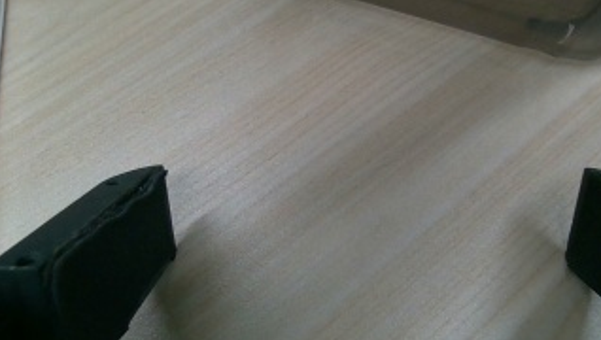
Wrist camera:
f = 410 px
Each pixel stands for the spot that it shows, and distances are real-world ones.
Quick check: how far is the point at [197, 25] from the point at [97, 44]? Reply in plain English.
Roughly 0.031 m.
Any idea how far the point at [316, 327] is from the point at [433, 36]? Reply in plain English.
I'd say 0.091 m.
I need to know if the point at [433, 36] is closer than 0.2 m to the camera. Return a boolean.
True
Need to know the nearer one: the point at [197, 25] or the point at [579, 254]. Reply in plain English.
The point at [579, 254].
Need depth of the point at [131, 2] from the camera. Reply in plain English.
It's roughly 0.136 m from the lens.
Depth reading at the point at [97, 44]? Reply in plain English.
It's about 0.129 m away.
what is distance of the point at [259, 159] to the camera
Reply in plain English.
About 0.109 m.
